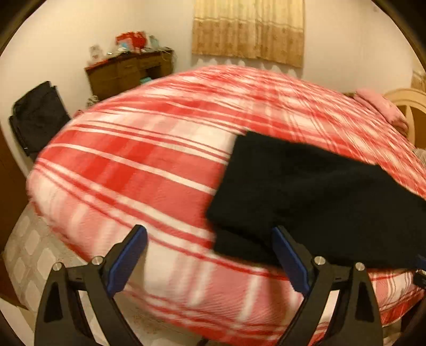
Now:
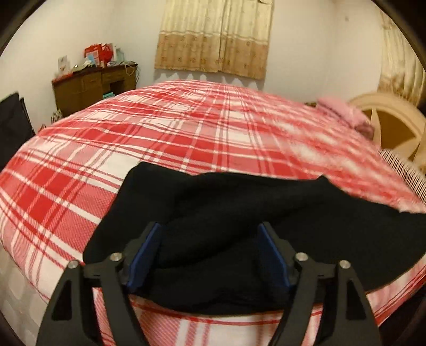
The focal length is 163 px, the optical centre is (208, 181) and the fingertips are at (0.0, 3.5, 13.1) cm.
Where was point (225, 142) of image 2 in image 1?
[295, 125]
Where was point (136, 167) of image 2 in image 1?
[244, 138]
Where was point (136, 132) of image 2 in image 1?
[212, 108]
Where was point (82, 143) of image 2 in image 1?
[156, 114]
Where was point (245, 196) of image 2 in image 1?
[333, 173]
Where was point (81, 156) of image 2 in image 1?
[163, 126]
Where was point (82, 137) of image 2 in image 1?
[153, 110]
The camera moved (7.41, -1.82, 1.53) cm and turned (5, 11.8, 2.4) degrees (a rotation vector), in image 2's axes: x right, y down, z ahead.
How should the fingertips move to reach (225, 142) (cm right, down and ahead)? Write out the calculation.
In image 1: (295, 125)
Lens distortion: too large to triangulate
Depth by eye ≈ 28.6 cm
Right of the camera = (x - centre x) * depth / focal length = (225 - 208) * 28.6 / 163 = 3.0 cm
Down from the camera = (y - centre y) * depth / focal length = (142 - 181) * 28.6 / 163 = -6.8 cm
Offset = (right, down, depth) - fingertips = (3.0, -6.8, 28.6) - (0.0, 3.5, 13.1) = (3.0, -10.3, 15.5) cm
Between the fingers? no
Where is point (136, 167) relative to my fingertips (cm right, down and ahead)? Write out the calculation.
In image 1: (244, 138)
Lens distortion: too large to triangulate
Depth by eye ≈ 15.8 cm
Right of the camera ≈ -7.4 cm
Down from the camera ≈ -1.5 cm
Offset = (right, down, depth) - fingertips = (-7.4, -1.5, 15.8) - (0.0, 3.5, 13.1) = (-7.4, -5.0, 2.7) cm
Between the fingers? no
